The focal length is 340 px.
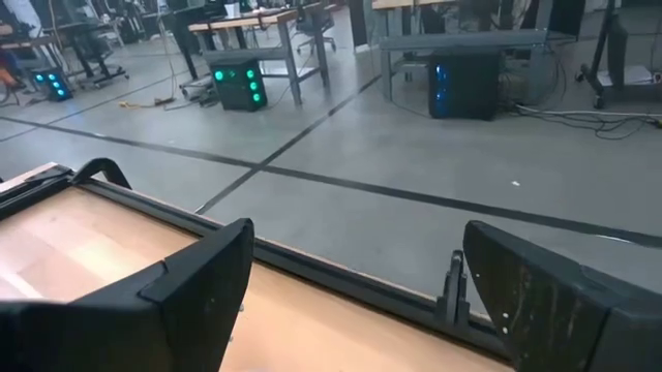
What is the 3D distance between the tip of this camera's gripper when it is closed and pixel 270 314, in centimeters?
24.4

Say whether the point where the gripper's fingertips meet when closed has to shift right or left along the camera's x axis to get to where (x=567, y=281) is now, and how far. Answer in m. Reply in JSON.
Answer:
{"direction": "right", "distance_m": 0.037}

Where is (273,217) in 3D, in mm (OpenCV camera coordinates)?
(-312, 177, 1869)

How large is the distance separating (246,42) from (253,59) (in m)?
0.335

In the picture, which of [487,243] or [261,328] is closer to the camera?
[487,243]

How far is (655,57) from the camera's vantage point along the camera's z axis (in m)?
2.149

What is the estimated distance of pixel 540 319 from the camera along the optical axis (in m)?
0.074

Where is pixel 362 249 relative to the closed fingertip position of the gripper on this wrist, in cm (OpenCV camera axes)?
(14.1, 27.5, 143.0)

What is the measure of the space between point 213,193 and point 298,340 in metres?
2.036

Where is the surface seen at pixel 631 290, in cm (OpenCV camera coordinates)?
(5.7, 2.0, 6.3)

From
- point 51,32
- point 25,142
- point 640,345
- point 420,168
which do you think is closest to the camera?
point 640,345

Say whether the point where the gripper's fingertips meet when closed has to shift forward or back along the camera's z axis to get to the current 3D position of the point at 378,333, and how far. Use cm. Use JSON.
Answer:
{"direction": "forward", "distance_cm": 17.6}

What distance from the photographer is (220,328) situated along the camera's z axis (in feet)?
0.269

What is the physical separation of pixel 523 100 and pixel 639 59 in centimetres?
70.4

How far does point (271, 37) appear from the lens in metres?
3.534

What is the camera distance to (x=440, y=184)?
1803 mm

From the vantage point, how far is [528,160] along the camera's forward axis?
5.998ft

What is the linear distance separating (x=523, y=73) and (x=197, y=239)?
2.649 metres

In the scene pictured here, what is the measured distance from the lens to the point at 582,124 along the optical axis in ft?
6.705

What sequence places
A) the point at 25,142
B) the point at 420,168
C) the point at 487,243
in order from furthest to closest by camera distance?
the point at 25,142 → the point at 420,168 → the point at 487,243

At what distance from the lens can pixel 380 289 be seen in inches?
12.19

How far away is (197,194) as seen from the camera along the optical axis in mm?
2214

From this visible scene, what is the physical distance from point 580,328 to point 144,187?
2.745m

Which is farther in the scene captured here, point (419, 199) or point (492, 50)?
point (492, 50)

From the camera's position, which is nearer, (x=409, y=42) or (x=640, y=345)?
(x=640, y=345)

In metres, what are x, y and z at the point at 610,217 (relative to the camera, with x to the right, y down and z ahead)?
(1.175, 0.132, 1.381)

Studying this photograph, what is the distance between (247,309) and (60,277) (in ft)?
0.889
